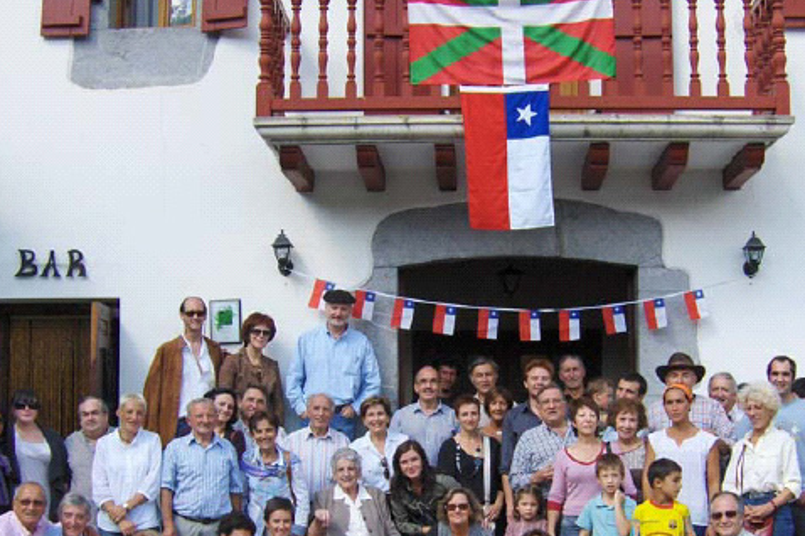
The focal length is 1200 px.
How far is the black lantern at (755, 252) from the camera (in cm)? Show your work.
Edge pixels: (757, 235), (745, 276)
Real size ≈ 27.8 cm
Size in the image = √((757 − 745)² + (276 − 235)²) = 43 px
Depth = focal length × real size / size in the image = 1200 × 27.8 / 43 = 775.8 cm
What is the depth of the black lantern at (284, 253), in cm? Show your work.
Edge pixels: (278, 232), (290, 275)
Real size ≈ 28.9 cm
Size in the image = √((290 − 278)² + (275 − 232)²) = 45 px
Depth = focal length × real size / size in the image = 1200 × 28.9 / 45 = 770.7 cm
